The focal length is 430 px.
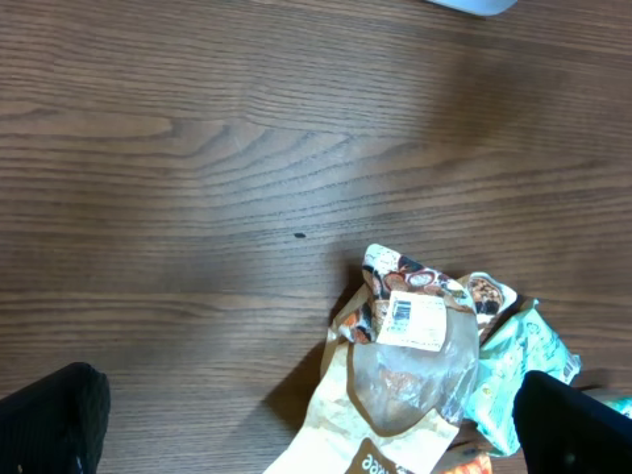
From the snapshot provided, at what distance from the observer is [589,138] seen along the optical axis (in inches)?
15.04

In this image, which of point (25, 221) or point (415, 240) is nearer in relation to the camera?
point (25, 221)

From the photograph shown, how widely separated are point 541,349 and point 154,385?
0.305 meters

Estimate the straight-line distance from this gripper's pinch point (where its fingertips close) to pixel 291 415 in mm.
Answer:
255

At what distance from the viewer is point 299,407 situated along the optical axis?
1.079 feet

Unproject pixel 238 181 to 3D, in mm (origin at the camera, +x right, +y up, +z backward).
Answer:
(-56, 41, -310)

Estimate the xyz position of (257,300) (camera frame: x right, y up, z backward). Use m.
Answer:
(-0.044, -0.047, -0.317)

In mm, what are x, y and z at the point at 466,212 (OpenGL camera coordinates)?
(124, 20, -356)

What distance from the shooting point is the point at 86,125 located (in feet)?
0.931

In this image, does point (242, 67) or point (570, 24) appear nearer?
point (242, 67)

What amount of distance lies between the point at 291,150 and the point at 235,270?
98 mm

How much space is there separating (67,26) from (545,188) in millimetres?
389

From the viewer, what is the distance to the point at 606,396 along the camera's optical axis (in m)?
0.395

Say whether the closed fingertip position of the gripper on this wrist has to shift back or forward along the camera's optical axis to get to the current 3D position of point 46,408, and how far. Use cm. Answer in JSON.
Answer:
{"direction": "back", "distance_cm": 1.9}

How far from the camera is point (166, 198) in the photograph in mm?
298

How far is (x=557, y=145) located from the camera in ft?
1.228

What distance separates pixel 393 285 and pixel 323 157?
11.0cm

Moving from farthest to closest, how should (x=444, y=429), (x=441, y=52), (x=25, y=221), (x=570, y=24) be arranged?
1. (x=570, y=24)
2. (x=441, y=52)
3. (x=444, y=429)
4. (x=25, y=221)

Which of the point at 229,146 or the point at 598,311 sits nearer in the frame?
the point at 229,146

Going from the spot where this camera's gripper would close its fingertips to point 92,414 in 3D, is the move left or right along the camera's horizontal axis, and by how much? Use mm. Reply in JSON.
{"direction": "left", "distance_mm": 47}

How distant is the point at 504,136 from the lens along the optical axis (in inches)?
14.22

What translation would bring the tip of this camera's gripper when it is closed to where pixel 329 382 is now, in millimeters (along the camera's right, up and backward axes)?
(12, -66, -199)

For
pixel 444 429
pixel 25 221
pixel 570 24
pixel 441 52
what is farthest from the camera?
pixel 570 24

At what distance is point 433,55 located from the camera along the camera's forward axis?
34.2 centimetres

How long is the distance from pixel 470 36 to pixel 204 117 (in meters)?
0.225

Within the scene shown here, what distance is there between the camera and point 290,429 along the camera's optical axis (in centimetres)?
32.8

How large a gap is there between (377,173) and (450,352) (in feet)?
0.473
